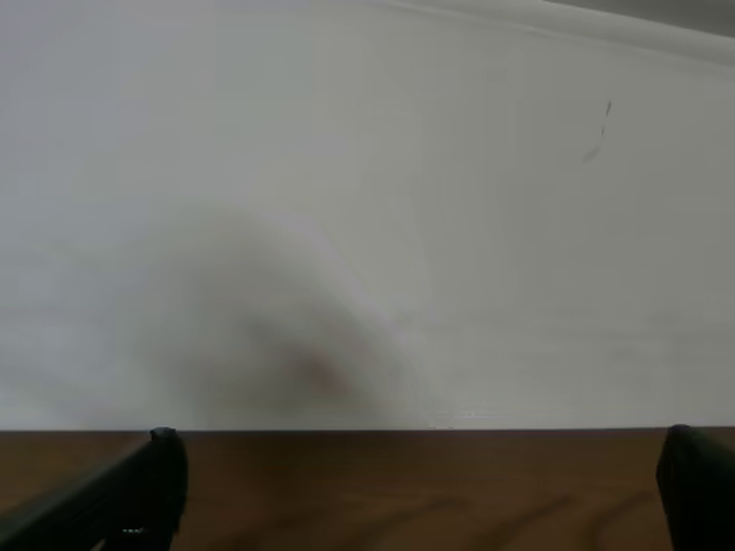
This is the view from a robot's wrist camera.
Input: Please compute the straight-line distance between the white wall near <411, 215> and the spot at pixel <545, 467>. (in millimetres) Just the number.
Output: 277
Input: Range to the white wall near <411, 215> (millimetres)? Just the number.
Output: 353
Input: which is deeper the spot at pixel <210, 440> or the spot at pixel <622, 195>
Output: spot at pixel <210, 440>
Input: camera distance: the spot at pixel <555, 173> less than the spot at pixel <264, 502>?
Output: yes
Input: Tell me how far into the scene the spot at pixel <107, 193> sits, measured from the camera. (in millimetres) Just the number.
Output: 329
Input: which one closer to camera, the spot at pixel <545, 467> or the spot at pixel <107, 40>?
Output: spot at pixel <107, 40>
